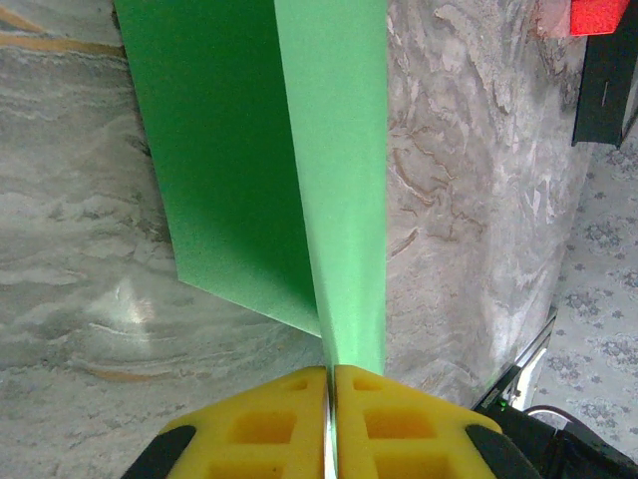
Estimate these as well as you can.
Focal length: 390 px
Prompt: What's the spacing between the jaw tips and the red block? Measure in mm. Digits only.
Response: 349

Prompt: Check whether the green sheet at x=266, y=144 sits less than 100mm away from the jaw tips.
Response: yep

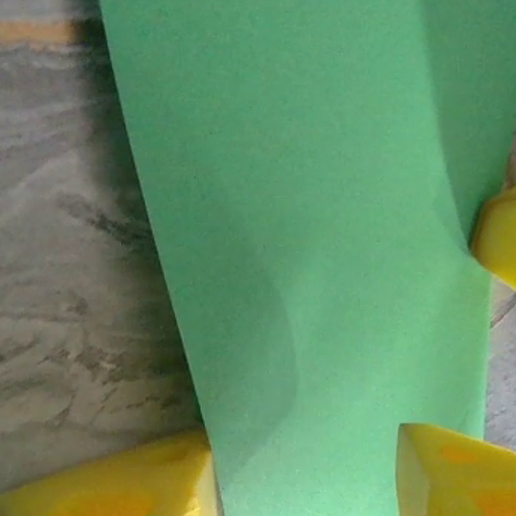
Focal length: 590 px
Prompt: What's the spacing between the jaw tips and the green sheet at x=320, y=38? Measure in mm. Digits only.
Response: 64

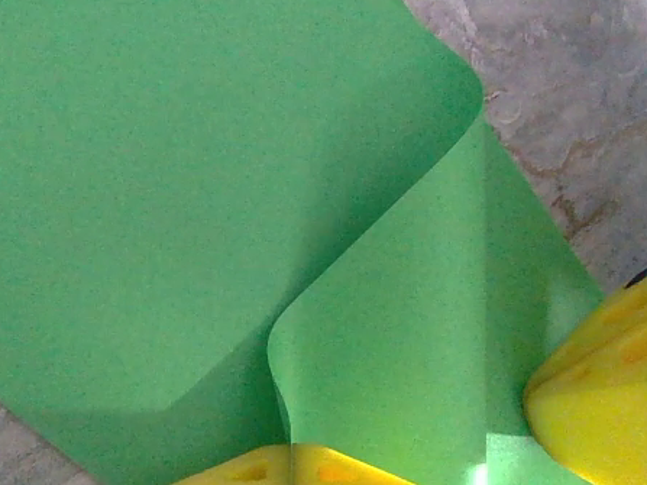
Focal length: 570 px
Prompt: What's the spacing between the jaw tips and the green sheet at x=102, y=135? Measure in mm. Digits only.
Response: 62

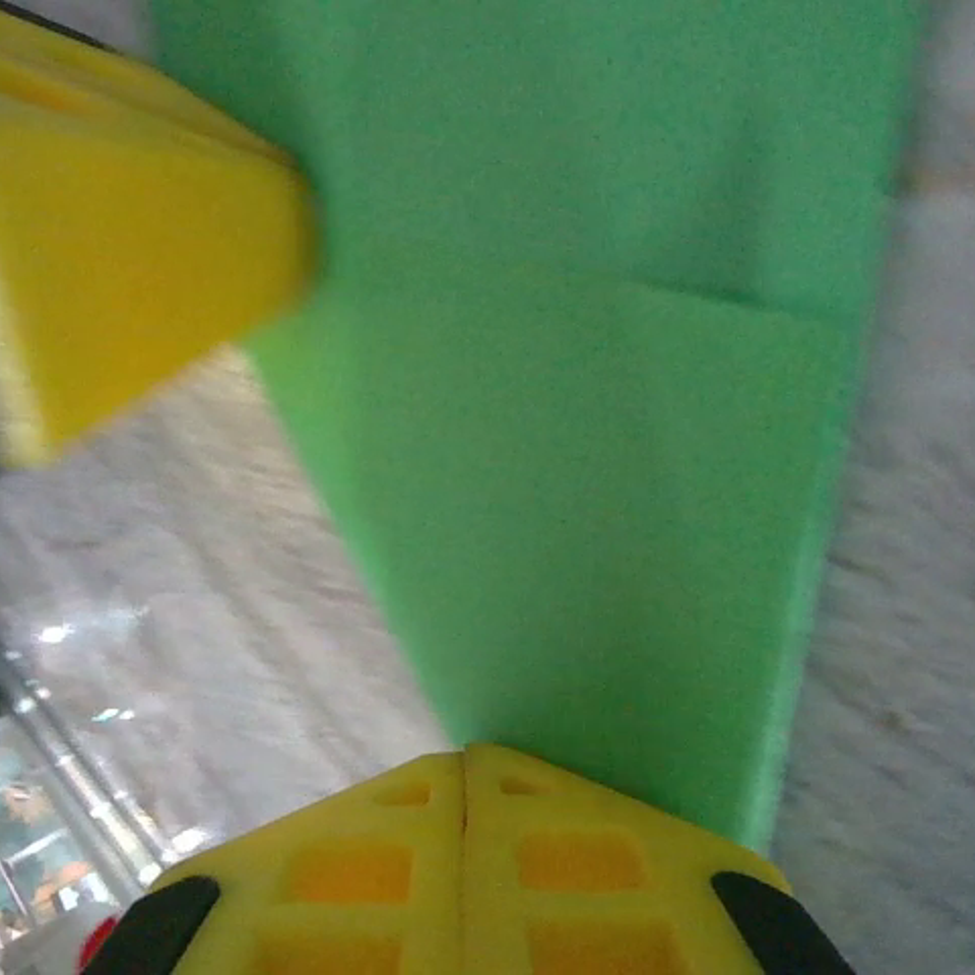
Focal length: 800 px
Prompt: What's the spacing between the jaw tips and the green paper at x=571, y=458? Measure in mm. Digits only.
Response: 43

